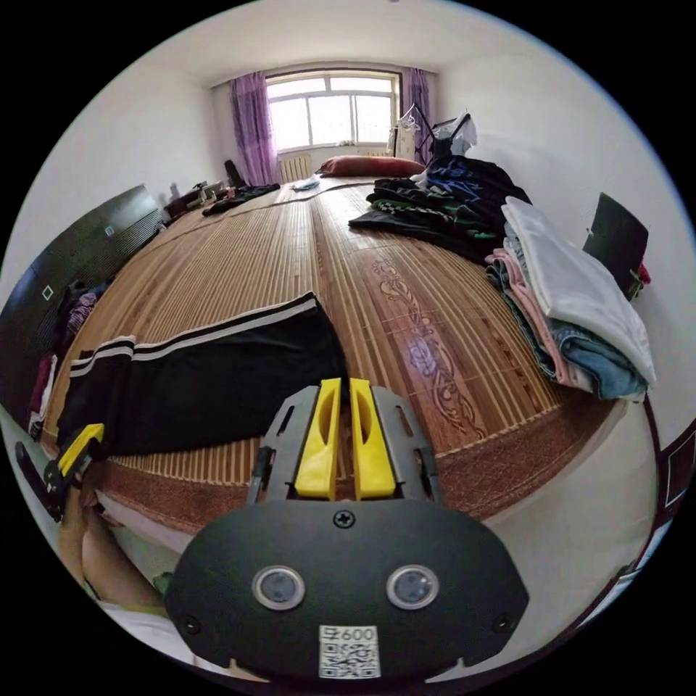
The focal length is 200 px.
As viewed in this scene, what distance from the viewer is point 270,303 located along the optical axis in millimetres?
354

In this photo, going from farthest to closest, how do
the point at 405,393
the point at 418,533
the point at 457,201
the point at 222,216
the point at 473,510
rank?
the point at 222,216, the point at 457,201, the point at 405,393, the point at 473,510, the point at 418,533

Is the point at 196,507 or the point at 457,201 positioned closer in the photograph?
the point at 196,507

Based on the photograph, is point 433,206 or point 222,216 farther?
point 222,216

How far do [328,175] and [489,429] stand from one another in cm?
161.8

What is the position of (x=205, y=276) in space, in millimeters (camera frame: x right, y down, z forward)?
(-383, -220, 461)

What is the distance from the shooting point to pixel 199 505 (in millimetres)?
162

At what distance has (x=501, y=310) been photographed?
262 millimetres

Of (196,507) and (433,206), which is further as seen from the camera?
(433,206)

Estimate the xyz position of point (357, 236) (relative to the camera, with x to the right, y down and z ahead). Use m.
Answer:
(0.028, -0.278, 0.428)

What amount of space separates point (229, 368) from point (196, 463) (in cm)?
13.8

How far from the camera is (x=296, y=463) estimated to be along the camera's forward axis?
2.44 inches

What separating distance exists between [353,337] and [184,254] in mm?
806

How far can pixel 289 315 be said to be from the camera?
0.307 meters

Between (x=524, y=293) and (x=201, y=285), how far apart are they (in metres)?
0.693

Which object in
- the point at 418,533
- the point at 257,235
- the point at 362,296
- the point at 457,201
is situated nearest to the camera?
the point at 418,533

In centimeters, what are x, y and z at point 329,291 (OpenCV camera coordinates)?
(-2.7, -11.3, 34.5)

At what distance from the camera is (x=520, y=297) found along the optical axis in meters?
0.245

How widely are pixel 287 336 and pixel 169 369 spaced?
227mm

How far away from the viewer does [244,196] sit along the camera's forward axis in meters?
1.085

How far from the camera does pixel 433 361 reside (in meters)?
0.216

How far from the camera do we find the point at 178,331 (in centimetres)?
34.2

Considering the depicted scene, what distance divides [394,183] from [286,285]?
0.597 metres
